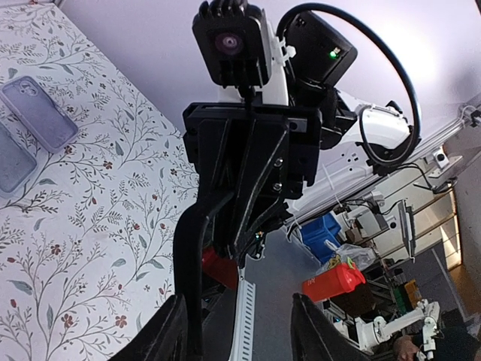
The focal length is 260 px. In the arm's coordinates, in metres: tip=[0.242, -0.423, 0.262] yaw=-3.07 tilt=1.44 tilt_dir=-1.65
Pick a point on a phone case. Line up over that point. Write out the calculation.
Phone case: pixel (50, 125)
Going straight down, the gripper lands at: (64, 345)
Gap right in the picture ≈ -0.170 m
Gap up in the picture ≈ 0.258 m
Picture right, in the arm's axes = (cos(yaw), sin(yaw)) = (cos(-3.07), sin(-3.07)) = (-0.997, -0.072)
Picture up, in the arm's axes = (-sin(yaw), cos(yaw)) = (0.072, -0.997)
Move = gap right × picture right + gap up × picture up = -0.170 × (-0.997, -0.072) + 0.258 × (0.072, -0.997) = (0.188, -0.245) m
New position = tip + move = (0.242, -0.423) + (0.188, -0.245) = (0.430, -0.668) m
Length of the move = √(0.188² + (-0.245)²) = 0.309 m
Lined up before the move (within 0.02 m)? 0.309 ≥ 0.02, so no
